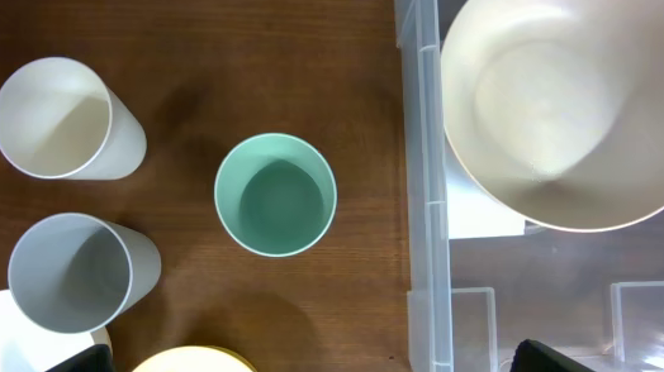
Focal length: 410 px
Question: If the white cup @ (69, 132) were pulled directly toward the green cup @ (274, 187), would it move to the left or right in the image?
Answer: Right

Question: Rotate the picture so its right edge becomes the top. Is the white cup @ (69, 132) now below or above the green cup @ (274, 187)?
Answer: Below

